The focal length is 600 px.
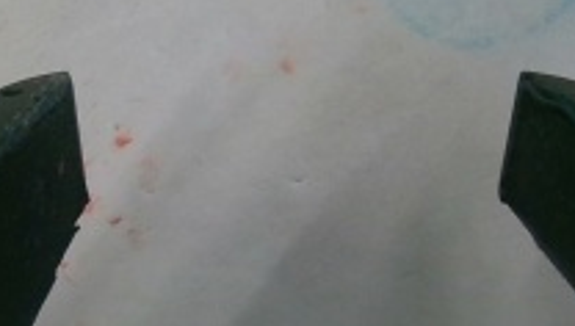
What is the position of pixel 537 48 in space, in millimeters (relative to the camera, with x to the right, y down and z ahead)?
(55, -25, 134)

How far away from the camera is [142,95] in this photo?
155mm

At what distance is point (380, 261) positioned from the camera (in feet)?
0.411

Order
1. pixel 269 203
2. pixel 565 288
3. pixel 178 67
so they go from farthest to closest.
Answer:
pixel 178 67, pixel 269 203, pixel 565 288

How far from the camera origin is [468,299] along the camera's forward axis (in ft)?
0.389

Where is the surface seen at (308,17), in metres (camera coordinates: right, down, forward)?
(0.005, -0.037, 0.152)

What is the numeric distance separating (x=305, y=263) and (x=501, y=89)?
0.188 ft

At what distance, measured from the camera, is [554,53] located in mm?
133

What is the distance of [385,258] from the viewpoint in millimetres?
125

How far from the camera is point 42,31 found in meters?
0.172

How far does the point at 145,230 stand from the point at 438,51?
0.080 meters

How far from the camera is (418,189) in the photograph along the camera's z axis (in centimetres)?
12.9

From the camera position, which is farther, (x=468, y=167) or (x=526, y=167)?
(x=468, y=167)

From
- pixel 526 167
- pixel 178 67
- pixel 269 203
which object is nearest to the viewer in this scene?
pixel 526 167

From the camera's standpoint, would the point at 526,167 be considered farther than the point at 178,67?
No

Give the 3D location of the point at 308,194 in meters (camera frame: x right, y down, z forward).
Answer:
(0.004, 0.007, 0.134)

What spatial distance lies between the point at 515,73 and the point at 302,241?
6.0 cm

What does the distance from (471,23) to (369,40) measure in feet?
0.078

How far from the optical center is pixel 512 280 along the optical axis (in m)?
0.118

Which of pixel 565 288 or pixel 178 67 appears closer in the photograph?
pixel 565 288

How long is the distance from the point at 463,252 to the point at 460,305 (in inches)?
0.41

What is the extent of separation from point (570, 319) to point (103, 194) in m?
0.105

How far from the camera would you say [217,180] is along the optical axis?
14.1 centimetres
